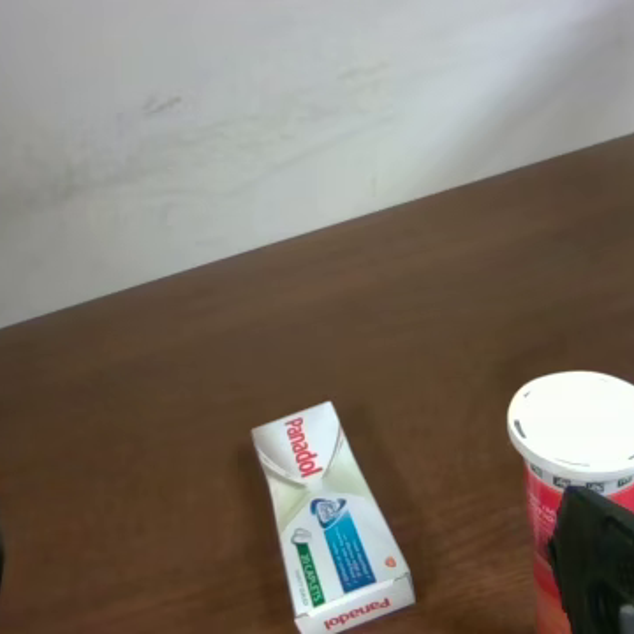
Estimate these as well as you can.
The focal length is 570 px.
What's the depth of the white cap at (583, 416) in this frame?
14.5 centimetres.

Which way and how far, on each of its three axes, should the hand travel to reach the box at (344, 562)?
2.8 centimetres to the right, 13.3 centimetres down and 10.6 centimetres forward.

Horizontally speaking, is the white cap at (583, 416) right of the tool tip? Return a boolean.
True

